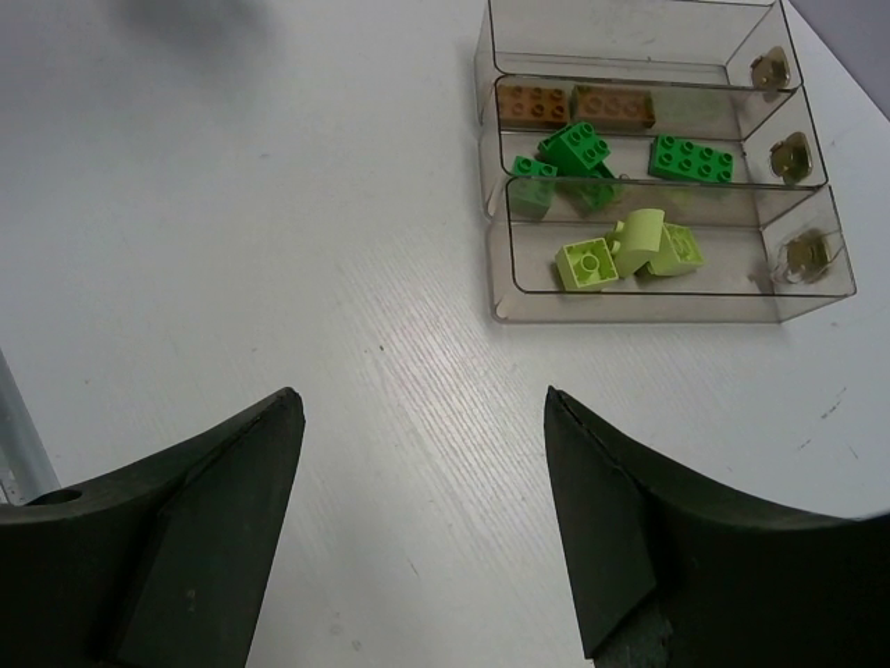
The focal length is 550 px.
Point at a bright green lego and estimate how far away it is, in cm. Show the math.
Position in the image: (586, 265)
Edge pixels: (561, 275), (611, 258)
Size in pixels = √((611 - 561)² + (275 - 258)²) = 53 px
Real size ≈ 3.7 cm
Distance = focal length · real size / size in pixels = 550 · 3.7 / 53 = 38.4 cm
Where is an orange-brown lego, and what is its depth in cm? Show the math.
Position in the image: (526, 107)
Edge pixels: (532, 86), (532, 128)
Size in pixels = 128 - 86 = 42 px
Real size ≈ 3.4 cm
Distance = focal length · real size / size in pixels = 550 · 3.4 / 42 = 44.5 cm
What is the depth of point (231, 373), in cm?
34.9
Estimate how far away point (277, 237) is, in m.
0.378
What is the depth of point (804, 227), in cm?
38.5
